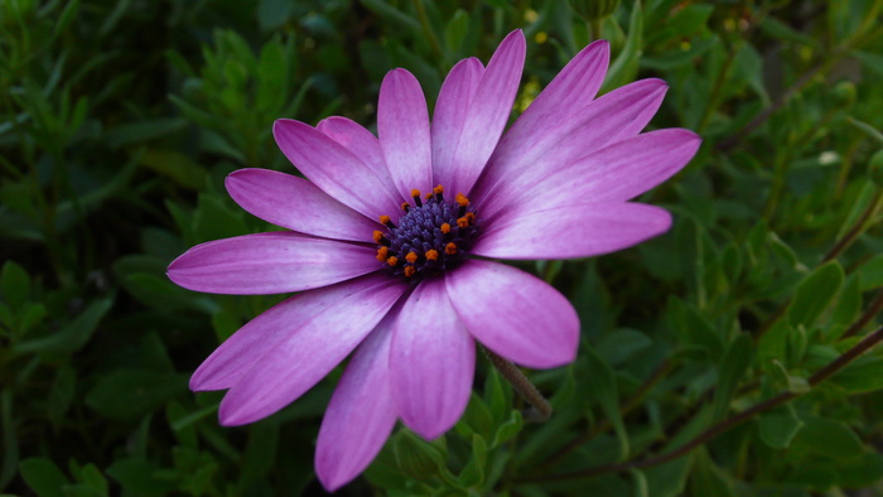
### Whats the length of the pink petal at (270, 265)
about 0.025 m

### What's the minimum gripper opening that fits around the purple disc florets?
about 0.013 m

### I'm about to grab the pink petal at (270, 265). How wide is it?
about 0.007 m

